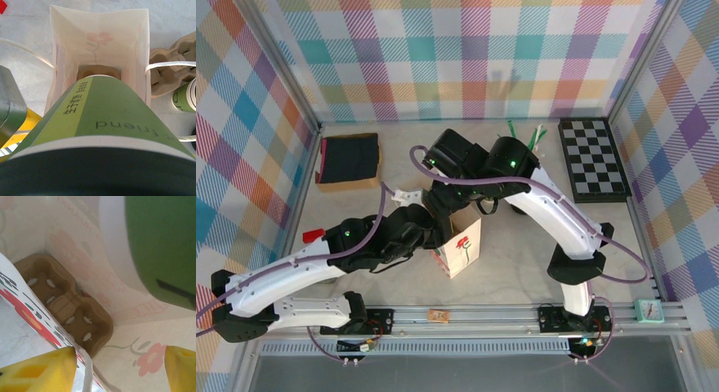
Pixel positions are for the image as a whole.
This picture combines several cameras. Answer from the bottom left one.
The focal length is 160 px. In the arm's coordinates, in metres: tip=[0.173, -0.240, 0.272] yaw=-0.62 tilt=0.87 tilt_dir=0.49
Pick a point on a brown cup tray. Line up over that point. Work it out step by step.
Brown cup tray: pixel (68, 306)
Spot straight below the gripper: (57, 348)
Error right in the image ≈ 0.008 m
Error up in the image ≈ 0.077 m
Image right, in the arm's axes = (cos(yaw), sin(yaw)) = (cos(-0.62), sin(-0.62)) = (0.814, -0.581)
Image up, in the arm's axes = (-sin(yaw), cos(yaw)) = (0.581, 0.814)
Move = error right · image right + error up · image up = 0.008 · (0.814, -0.581) + 0.077 · (0.581, 0.814) = (0.051, 0.058) m
Goal = tip + move = (0.173, -0.240) + (0.051, 0.058) = (0.224, -0.182) m
Distance to move = √(0.051² + 0.058²) = 0.077 m
Lined up to begin with (within 0.02 m)? 0.077 ≥ 0.02, so no
